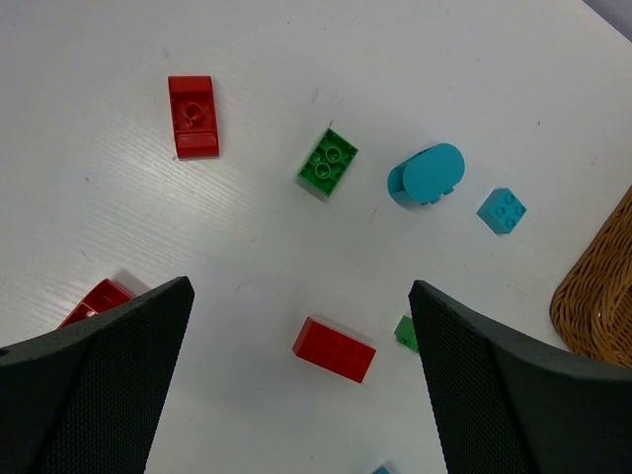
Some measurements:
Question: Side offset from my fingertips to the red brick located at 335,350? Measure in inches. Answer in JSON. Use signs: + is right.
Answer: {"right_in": 0.9}

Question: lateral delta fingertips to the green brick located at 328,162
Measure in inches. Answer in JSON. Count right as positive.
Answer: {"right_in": 0.6}

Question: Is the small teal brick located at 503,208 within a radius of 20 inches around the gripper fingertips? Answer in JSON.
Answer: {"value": true}

